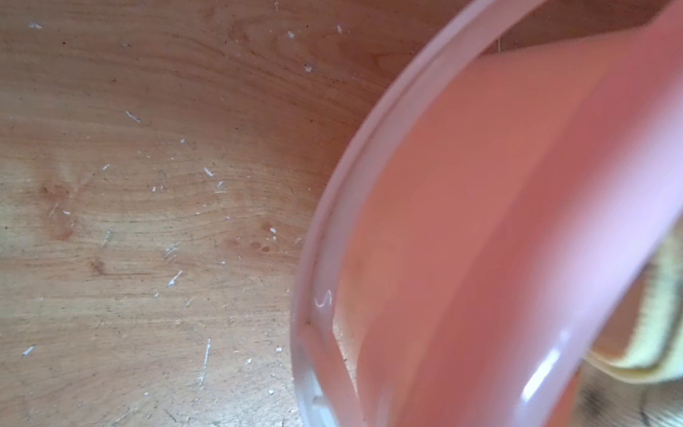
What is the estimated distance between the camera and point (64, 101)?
0.22 m

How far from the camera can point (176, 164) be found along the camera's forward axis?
0.765 feet

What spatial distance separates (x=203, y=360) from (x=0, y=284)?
0.09 metres

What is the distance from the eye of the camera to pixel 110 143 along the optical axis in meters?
0.23

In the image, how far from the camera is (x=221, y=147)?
23.7 centimetres

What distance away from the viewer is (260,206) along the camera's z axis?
24.2 centimetres

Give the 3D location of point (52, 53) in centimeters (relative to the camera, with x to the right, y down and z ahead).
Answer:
(-12.7, -6.6, 22.2)

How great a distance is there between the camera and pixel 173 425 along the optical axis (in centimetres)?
23.4

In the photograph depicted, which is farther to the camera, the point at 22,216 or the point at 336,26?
the point at 336,26

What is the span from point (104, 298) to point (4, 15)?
0.404ft

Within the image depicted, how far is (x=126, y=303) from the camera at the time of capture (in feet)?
0.75

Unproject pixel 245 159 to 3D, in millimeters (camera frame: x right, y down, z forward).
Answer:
(-48, -26, 240)

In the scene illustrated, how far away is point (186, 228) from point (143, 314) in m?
0.04

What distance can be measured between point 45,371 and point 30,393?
0.43 inches

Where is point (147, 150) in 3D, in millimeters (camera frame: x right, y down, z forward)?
(-92, -28, 230)

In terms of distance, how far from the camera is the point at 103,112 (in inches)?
8.91

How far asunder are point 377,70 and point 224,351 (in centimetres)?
17.1

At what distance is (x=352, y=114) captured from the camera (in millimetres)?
252
